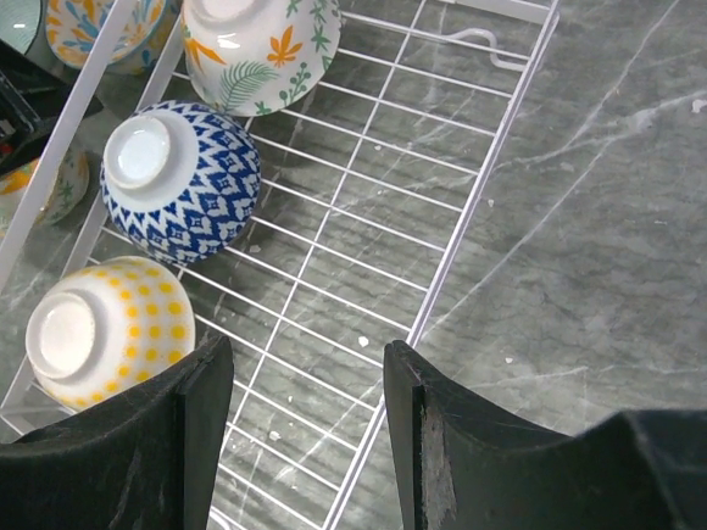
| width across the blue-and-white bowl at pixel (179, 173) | 0.098 meters |
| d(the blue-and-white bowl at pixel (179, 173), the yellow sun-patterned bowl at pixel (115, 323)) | 0.099 meters |
